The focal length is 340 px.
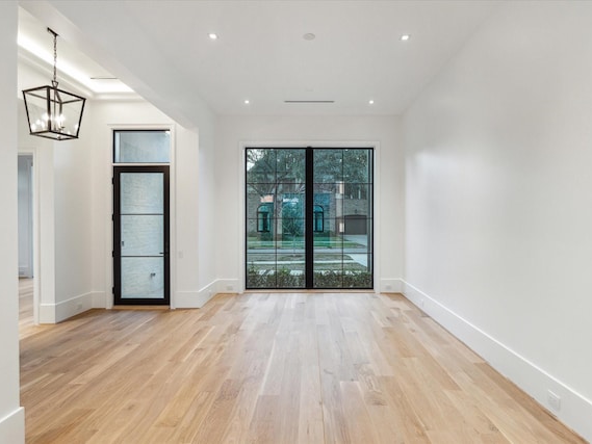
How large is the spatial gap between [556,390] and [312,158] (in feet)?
15.9

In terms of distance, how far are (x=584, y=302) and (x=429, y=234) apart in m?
2.61

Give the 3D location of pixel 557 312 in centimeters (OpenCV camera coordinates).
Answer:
(176, 61, 220)

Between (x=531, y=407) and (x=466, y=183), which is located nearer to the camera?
(x=531, y=407)

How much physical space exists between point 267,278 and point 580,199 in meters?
4.96

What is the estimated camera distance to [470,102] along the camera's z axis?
3.37 metres

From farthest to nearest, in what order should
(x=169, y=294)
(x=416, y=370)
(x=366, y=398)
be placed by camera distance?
(x=169, y=294) → (x=416, y=370) → (x=366, y=398)

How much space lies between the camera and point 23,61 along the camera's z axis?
3921 mm

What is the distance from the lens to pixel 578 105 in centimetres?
202

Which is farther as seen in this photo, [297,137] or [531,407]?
[297,137]

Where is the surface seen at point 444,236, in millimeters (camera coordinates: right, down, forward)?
(1813, 177, 4023)

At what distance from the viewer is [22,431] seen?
194 centimetres

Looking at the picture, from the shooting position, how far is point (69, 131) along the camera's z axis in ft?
11.8

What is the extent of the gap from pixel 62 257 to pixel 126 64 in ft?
9.79

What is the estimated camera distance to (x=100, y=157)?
5.25 m

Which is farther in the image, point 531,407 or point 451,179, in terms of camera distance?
point 451,179

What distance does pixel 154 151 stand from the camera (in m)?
5.32

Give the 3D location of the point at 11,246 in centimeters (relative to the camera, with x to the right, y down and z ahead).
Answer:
(-159, 14, 193)

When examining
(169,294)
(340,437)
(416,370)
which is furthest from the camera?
(169,294)

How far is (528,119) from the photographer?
8.17ft

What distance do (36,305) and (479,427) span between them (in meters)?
5.15

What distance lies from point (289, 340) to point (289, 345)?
0.49ft

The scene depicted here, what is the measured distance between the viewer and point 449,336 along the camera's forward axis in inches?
147
